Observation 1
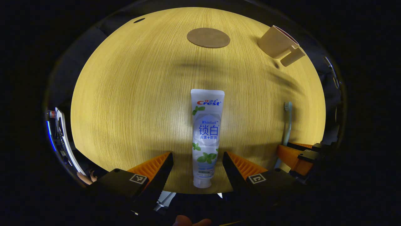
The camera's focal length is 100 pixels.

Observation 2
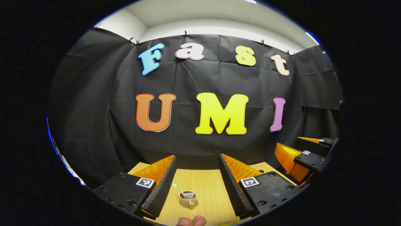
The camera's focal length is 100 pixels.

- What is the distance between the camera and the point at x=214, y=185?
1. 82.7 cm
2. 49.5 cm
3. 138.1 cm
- 2
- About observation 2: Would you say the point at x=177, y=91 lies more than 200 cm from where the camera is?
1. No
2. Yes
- 1
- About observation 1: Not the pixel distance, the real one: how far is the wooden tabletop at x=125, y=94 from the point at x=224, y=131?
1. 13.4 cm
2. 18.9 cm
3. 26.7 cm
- 2
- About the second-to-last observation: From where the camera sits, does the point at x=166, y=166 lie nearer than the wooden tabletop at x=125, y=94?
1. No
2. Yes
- 2
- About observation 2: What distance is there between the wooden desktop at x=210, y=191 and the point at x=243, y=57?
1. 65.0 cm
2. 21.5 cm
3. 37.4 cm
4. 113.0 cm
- 4
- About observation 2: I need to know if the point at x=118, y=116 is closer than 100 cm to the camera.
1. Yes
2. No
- 1
